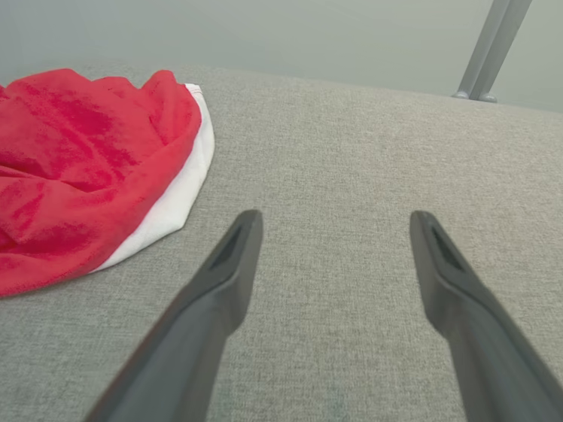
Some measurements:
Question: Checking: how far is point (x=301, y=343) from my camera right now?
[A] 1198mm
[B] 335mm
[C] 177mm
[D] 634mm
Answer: C

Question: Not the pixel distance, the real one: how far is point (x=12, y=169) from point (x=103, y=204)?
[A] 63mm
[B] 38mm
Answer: A

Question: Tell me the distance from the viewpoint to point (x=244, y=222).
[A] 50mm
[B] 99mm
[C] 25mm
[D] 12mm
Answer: B

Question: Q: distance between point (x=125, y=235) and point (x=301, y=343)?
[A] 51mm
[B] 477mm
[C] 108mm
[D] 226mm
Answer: C

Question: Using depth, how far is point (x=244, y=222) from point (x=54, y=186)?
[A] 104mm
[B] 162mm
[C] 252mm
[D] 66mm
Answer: B

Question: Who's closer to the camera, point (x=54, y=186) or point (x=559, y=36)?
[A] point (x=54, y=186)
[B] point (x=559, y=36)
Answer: A

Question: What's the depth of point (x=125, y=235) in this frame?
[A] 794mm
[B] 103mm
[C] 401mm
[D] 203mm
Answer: D

